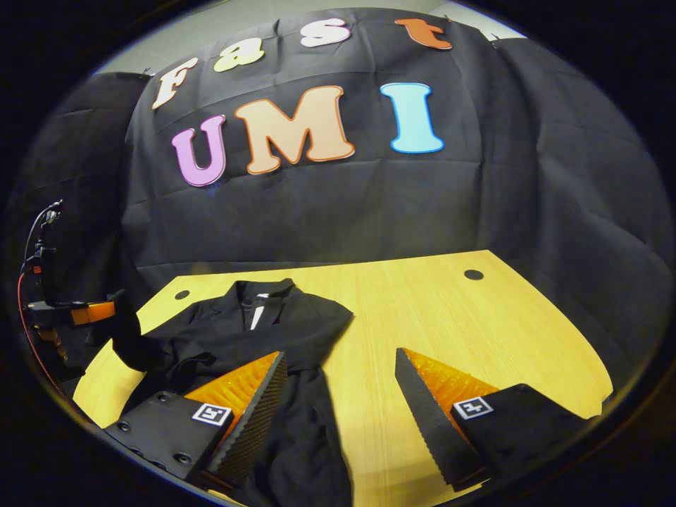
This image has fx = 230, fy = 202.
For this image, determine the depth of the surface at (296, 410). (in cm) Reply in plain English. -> Maybe 23.7 centimeters.
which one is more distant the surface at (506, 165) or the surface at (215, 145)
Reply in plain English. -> My answer is the surface at (215, 145).
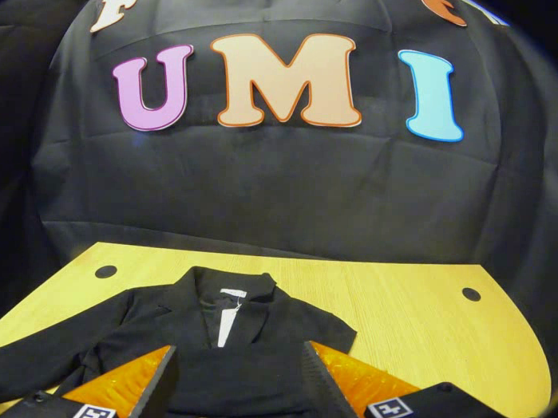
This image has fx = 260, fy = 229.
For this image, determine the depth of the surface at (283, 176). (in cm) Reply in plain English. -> Maybe 68.4 centimeters.
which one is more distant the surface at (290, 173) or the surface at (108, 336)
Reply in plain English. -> My answer is the surface at (290, 173).
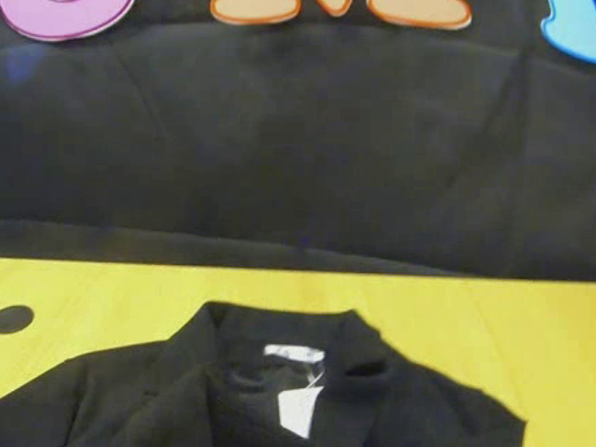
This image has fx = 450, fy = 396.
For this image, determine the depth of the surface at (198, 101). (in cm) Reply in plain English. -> Maybe 62.3 centimeters.
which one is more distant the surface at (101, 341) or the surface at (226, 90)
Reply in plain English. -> My answer is the surface at (226, 90).
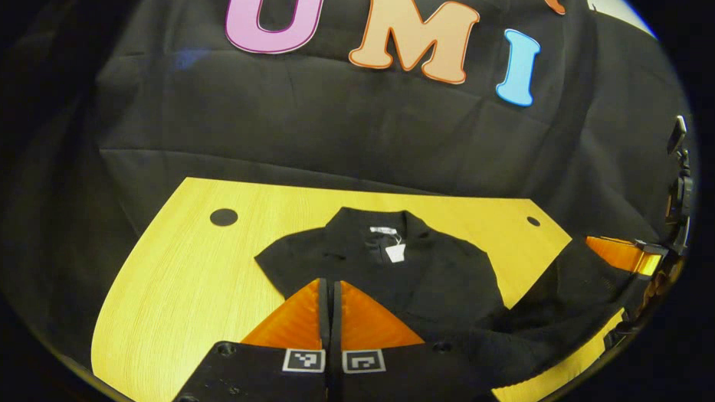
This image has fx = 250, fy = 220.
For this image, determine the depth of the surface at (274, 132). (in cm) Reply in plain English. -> Maybe 56.9 centimeters.
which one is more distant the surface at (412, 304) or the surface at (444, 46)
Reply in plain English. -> My answer is the surface at (444, 46).
